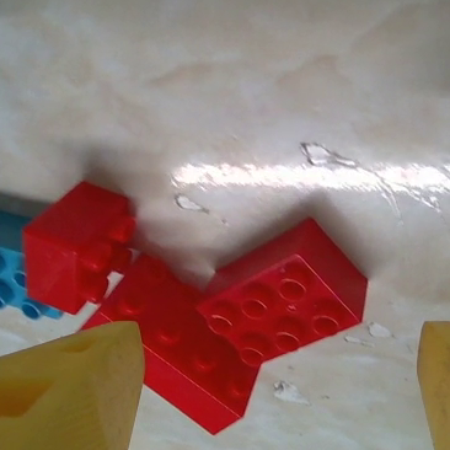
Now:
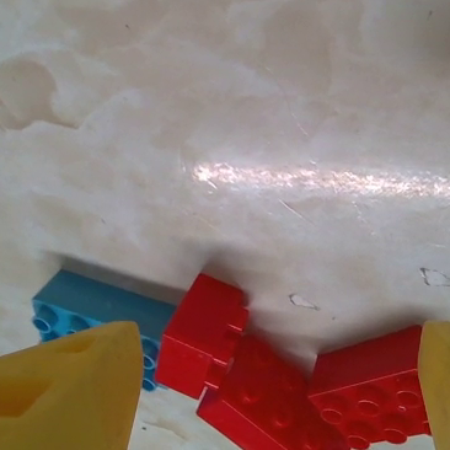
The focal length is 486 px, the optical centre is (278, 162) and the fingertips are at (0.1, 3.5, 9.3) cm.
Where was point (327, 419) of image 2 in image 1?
[216, 330]
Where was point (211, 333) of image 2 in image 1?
[81, 232]
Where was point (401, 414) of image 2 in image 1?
[293, 317]
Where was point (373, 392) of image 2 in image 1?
[259, 291]
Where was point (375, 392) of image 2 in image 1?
[262, 291]
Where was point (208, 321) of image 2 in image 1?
[79, 221]
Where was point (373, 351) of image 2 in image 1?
[264, 251]
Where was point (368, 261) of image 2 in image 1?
[246, 142]
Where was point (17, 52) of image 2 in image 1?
out of view
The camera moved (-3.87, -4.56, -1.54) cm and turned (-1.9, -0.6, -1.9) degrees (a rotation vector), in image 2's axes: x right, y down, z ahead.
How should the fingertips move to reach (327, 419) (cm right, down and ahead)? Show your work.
Same point in image 1: (216, 330)
Lens distortion: small
Without the rotation = (216, 330) rotated by (1.9, 0.6, 1.9) degrees = (217, 310)
Disparity in x = 217 - 327 = -110 px
Pixels from centre = 217 - 278 = -61 px
Depth = (focal length * move right - pixels from centre * move ahead) / disparity = (486 * (-3.87) - (-61) * (-1.54)) / (-110) = (-1880.82 - 93.94) / (-110) = -1974.76 / (-110) = 18.0 cm
Right of the camera = (x - centre x) * depth / focal length = (327 - 278) * 18.0 / 486 = 1.8 cm
Down from the camera = (y - centre y) * depth / focal length = (419 - 162) * 18.0 / 486 = 9.5 cm
Offset = (right, down, depth) - fingertips = (1.8, 9.5, 18.0) - (0.1, 3.5, 9.3) = (1.7, 6.0, 8.7) cm
Between the fingers? no
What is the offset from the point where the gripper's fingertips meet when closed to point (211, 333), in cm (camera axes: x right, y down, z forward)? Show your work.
Same point in image 1: (81, 232)
Lens distortion: small
Without the rotation = (81, 232) rotated by (1.9, 0.6, 1.9) degrees = (86, 209)
Disparity in x = 86 - 211 = -125 px
Pixels from centre = 86 - 278 = -192 px
Depth = (focal length * move right - pixels from centre * move ahead) / disparity = (486 * (-3.87) - (-192) * (-1.54)) / (-125) = (-1880.82 - 295.68) / (-125) = -2176.5 / (-125) = 17.4 cm
Right of the camera = (x - centre x) * depth / focal length = (211 - 278) * 17.4 / 486 = -2.4 cm
Down from the camera = (y - centre y) * depth / focal length = (333 - 162) * 17.4 / 486 = 6.1 cm
Offset = (right, down, depth) - fingertips = (-2.4, 6.1, 17.4) - (0.1, 3.5, 9.3) = (-2.5, 2.6, 8.1) cm
Between the fingers? no
